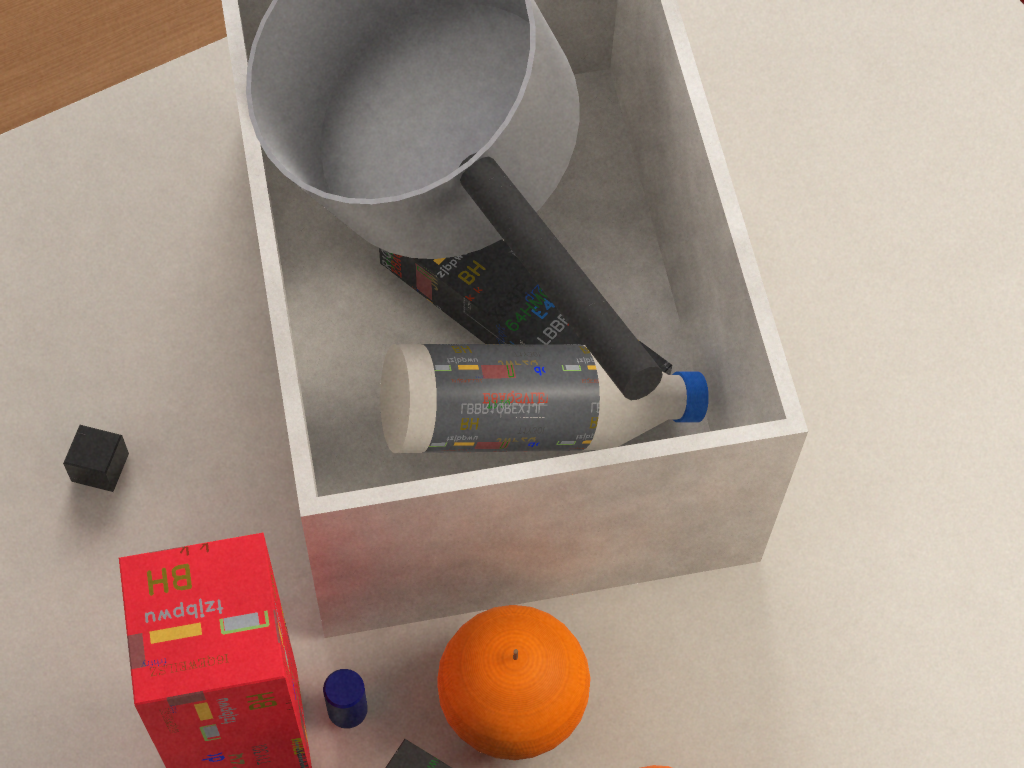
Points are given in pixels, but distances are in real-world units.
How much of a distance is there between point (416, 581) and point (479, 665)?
0.065 m

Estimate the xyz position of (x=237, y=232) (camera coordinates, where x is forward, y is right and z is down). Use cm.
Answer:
(117.1, -17.8, -9.8)

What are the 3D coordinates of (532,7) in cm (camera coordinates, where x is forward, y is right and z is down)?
(96.9, 1.1, -20.2)

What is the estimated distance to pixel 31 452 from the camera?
1093 mm

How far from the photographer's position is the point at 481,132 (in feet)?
3.481

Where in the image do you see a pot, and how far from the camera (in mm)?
(416, 124), 1076 mm

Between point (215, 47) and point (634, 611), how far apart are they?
495 millimetres

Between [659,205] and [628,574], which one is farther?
[659,205]

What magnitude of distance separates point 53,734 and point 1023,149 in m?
0.727

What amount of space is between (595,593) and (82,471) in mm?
310

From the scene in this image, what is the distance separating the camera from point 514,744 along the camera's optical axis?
3.145 ft

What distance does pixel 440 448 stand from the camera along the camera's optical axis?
996 millimetres

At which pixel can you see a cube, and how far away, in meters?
[96,458], 1.062 meters

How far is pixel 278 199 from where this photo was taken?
118.1 cm

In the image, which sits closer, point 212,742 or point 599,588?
point 212,742

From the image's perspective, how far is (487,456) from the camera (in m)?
1.095

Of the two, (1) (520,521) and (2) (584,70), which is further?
(2) (584,70)

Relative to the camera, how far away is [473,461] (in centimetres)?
109.3

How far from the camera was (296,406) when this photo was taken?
36.22 inches
